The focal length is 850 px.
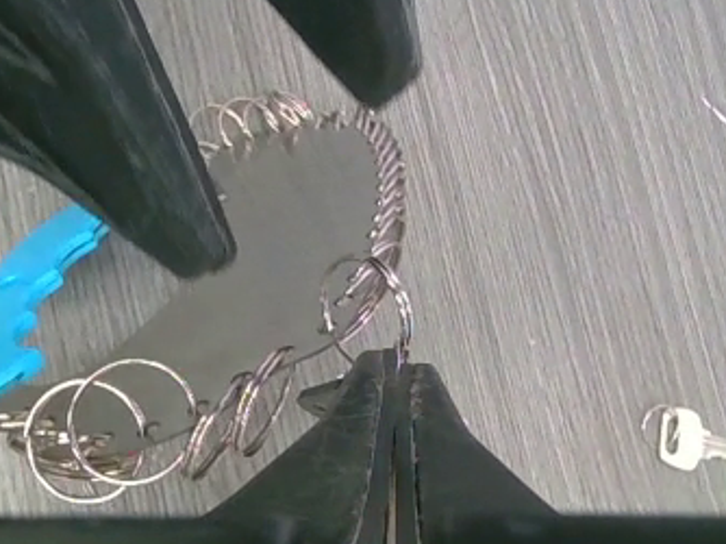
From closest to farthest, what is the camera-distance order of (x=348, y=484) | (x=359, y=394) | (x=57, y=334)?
(x=348, y=484) < (x=359, y=394) < (x=57, y=334)

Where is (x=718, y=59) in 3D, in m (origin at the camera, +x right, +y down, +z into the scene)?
(0.163, -0.097, 0.381)

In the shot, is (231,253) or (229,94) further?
(229,94)

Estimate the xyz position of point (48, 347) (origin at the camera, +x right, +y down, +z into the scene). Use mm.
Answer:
(-99, 24, 274)

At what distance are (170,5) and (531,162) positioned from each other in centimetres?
14.9

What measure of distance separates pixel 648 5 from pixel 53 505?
1.027 feet

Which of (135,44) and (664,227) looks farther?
(664,227)

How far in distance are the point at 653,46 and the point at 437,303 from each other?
6.26 inches

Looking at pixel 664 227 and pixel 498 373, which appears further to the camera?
pixel 664 227

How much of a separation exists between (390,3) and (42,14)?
0.064 metres

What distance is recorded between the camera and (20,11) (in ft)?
0.330

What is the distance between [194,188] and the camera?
0.395 ft

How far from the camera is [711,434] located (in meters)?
0.344

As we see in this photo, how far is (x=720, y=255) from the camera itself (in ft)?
1.189

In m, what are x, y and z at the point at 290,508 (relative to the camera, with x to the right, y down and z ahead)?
(-0.007, 0.022, 0.081)

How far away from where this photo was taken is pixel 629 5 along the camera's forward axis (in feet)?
1.215

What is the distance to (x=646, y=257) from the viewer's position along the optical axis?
350 mm

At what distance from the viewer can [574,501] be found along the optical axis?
321 millimetres

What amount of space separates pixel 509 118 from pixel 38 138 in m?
0.247

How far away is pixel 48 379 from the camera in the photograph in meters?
0.272

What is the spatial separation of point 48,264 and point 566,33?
0.753 ft

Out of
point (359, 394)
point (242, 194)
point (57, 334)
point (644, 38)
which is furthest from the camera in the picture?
point (644, 38)

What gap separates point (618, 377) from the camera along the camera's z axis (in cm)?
33.6
